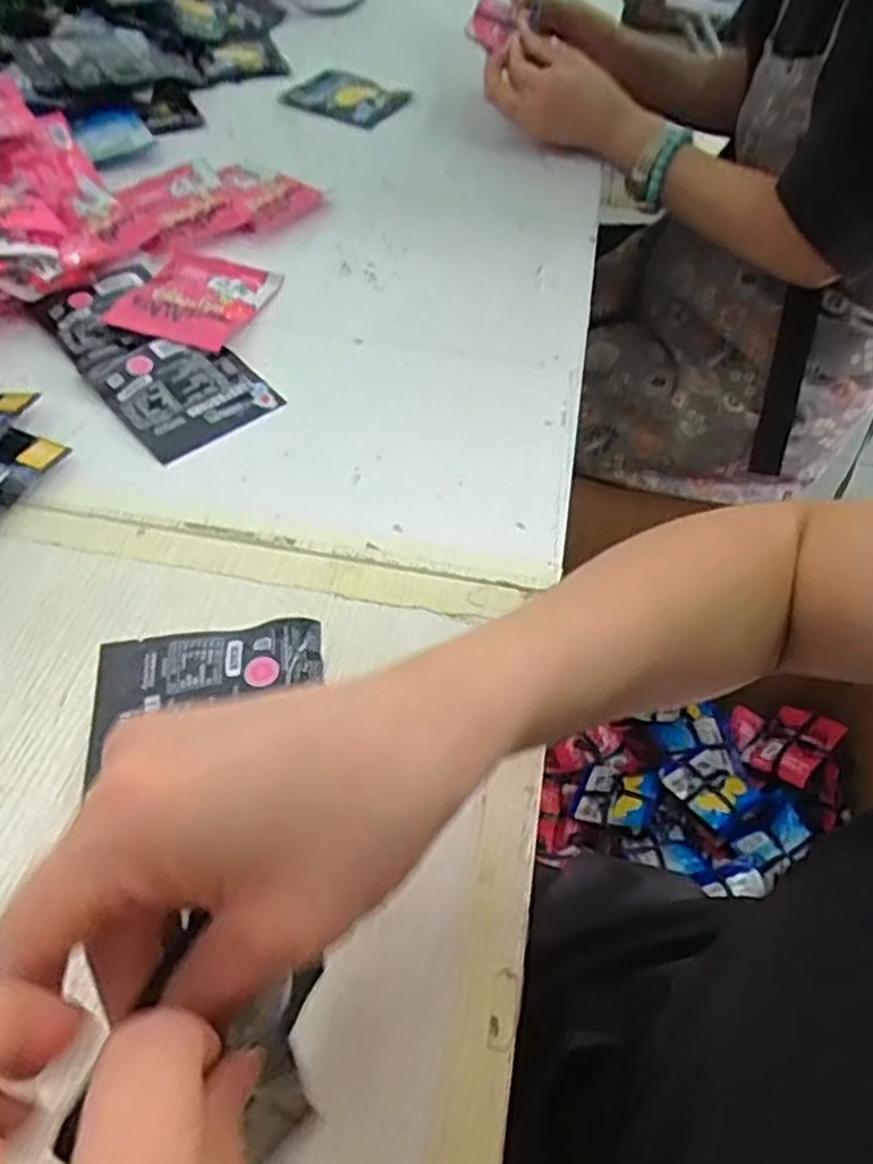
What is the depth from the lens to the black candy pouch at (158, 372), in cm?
51.6
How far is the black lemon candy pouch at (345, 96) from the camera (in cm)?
79.5
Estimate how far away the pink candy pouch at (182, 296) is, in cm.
55.5
